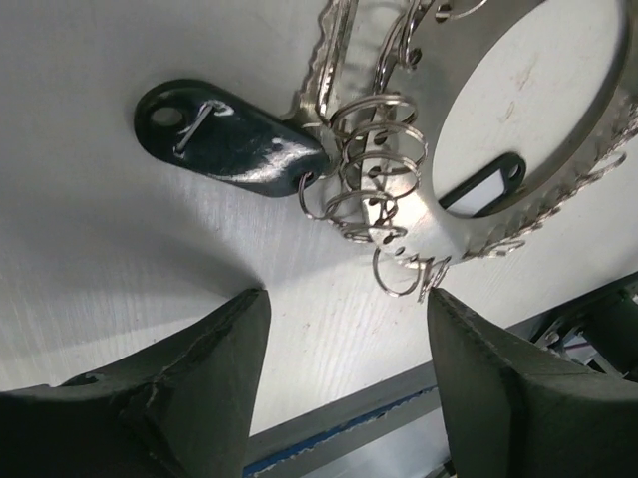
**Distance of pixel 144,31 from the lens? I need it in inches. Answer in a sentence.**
The camera sees pixel 144,31 at a depth of 3.5 in.

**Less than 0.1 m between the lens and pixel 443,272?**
no

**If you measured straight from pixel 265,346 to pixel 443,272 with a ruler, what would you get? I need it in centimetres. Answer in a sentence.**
The estimated distance from pixel 443,272 to pixel 265,346 is 11.3 cm.

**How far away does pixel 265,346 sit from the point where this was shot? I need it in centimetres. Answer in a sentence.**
Pixel 265,346 appears at a camera distance of 14.7 cm.

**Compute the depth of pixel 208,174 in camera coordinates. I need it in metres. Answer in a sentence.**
In camera coordinates, pixel 208,174 has a depth of 0.108 m.

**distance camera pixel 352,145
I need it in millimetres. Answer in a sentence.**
Measured from the camera, pixel 352,145 is 129 mm away.

